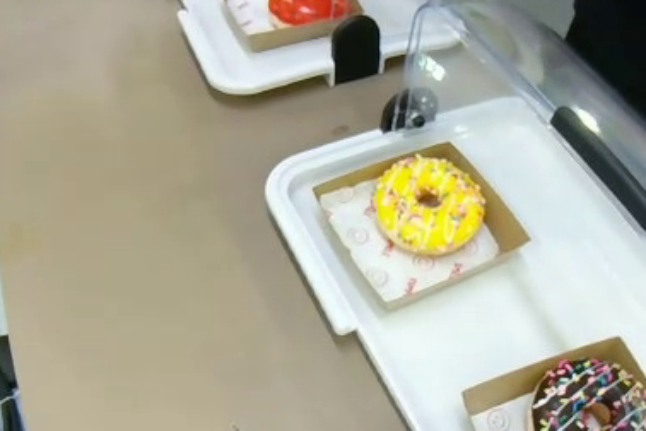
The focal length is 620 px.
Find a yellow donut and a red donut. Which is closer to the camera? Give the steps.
Yellow donut: pixel (429, 207), depth ~ 51.5 cm
Red donut: pixel (299, 2), depth ~ 65.8 cm
Depths: 51.5 < 65.8
Closer: yellow donut
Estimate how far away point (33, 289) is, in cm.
47.0
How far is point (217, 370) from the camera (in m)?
0.454
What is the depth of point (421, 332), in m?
0.483
